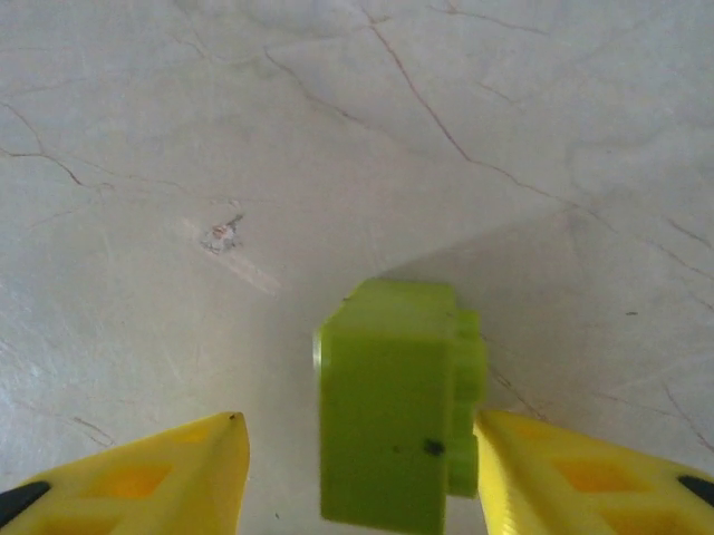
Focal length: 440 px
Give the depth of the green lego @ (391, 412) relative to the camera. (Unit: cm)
I'd estimate 6.3 cm.
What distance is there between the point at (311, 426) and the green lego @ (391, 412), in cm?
Roughly 4.6 cm.
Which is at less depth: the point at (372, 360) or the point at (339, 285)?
The point at (372, 360), I think.
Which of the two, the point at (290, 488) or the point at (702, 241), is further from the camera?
The point at (290, 488) lies farther out.
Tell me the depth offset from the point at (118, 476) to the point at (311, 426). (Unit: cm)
It's 3.3 cm farther away.
